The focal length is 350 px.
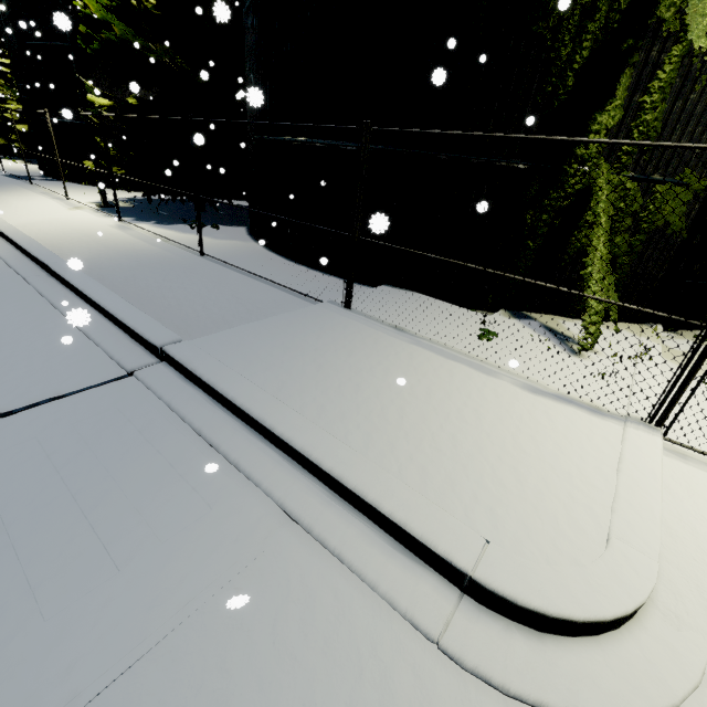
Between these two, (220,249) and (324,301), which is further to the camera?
(220,249)

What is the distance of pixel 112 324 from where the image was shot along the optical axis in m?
5.47

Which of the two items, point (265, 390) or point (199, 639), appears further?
point (265, 390)

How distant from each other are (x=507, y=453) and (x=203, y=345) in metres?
3.98

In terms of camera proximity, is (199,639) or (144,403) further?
(144,403)

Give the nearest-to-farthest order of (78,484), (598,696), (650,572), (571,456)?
(598,696) → (650,572) → (78,484) → (571,456)

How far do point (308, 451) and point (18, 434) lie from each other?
9.31 feet

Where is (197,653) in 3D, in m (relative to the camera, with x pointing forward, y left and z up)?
(2.10, 0.93, -1.78)

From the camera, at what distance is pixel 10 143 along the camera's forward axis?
27375mm

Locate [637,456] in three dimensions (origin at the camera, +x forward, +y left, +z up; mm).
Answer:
(3680, -2961, -1075)

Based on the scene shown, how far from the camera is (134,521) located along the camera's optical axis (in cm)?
276

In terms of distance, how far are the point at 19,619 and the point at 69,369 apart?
311 centimetres

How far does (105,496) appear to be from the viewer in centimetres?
294

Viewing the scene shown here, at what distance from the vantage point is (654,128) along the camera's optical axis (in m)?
6.05

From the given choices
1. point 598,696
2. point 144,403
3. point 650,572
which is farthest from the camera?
point 144,403

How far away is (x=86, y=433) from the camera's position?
3.53 m

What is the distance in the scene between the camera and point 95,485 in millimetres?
3014

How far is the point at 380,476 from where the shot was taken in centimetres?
307

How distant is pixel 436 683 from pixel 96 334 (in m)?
5.69

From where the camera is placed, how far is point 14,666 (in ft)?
6.42

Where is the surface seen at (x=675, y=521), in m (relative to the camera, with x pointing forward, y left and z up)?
(3.21, -2.92, -1.53)

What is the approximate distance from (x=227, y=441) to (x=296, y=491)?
944 mm

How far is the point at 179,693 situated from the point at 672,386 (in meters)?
5.24
